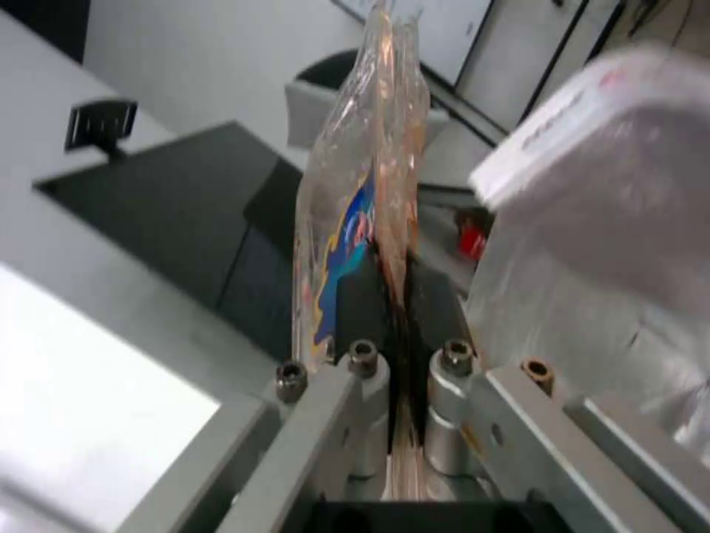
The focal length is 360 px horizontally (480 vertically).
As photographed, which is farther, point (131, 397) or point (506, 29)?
point (506, 29)

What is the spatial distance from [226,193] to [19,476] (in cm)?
81.5

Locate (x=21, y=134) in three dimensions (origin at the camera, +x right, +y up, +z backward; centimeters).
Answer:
(-99.7, 29.3, -107.6)

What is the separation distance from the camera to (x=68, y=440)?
0.945 metres

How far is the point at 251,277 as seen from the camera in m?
0.890

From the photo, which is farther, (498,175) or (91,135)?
(91,135)

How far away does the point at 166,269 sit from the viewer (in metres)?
0.742

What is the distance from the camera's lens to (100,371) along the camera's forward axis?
0.869 metres

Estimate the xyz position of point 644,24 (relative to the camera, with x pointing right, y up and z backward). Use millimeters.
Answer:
(1788, 1116, -2213)

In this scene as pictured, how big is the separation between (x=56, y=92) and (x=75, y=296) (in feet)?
2.620

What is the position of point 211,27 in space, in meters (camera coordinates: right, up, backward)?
(-1.052, 1.300, -2.624)

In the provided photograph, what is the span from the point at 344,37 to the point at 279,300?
2.069m

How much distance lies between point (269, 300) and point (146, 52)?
2664mm

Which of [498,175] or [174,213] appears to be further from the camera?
[174,213]

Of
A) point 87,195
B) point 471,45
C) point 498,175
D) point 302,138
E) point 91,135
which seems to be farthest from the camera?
point 471,45

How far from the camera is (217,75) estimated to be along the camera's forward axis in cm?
273.3

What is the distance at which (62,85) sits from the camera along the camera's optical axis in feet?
4.367

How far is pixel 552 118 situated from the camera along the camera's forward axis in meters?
0.269

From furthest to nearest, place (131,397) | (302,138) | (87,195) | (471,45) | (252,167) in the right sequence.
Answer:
(471,45) → (302,138) → (252,167) → (131,397) → (87,195)

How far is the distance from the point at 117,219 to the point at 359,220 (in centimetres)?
78.0

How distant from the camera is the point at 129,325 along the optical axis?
87.1 cm

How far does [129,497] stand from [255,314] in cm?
57.7

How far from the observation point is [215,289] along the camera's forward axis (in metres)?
0.790
